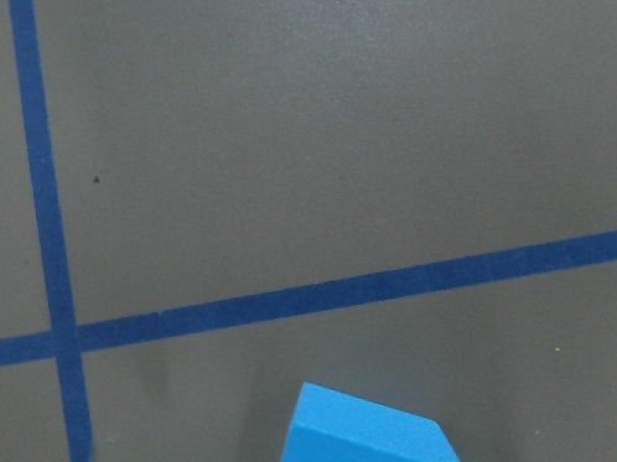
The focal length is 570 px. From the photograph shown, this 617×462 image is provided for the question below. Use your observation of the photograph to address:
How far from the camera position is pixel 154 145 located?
8.64 inches

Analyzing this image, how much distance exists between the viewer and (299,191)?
21.6cm

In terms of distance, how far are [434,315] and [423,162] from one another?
0.056 m

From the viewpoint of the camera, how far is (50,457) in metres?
0.218

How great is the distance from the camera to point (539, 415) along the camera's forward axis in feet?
0.688

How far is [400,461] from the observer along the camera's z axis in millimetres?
156

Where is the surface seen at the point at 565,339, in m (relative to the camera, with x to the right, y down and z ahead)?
(0.091, 0.039, 0.210)

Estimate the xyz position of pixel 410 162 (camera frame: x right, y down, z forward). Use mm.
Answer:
(38, -25, 214)

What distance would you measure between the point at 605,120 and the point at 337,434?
14.8cm

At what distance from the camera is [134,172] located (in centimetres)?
22.0

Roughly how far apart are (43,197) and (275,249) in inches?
3.73

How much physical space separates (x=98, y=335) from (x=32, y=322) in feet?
0.089

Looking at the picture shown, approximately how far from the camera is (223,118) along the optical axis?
218 millimetres

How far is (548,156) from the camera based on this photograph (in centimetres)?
21.2

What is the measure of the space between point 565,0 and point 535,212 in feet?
0.261

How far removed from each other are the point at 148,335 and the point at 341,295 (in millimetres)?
75

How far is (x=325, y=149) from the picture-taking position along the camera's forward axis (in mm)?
216

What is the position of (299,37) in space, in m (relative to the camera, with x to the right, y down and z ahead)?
(-0.004, -0.075, 0.218)
